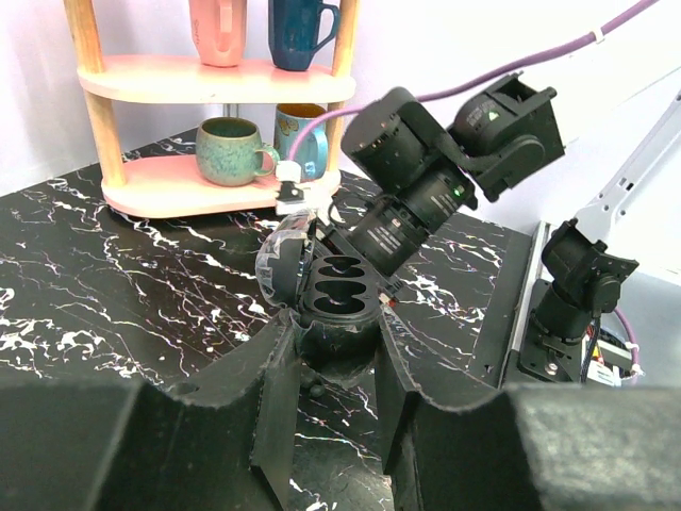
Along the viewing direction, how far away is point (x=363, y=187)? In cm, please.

80.6 centimetres

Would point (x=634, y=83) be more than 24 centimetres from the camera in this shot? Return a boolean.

true

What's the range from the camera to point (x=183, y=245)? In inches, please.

23.1 inches

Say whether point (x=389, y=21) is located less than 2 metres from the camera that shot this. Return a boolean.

true

